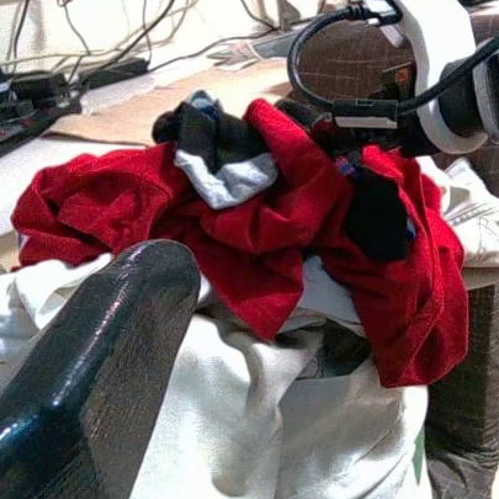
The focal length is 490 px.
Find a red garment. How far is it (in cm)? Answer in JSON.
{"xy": [89, 206], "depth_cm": 33.5}
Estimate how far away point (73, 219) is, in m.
0.332
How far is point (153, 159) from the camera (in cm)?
34.0
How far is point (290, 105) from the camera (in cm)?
39.8
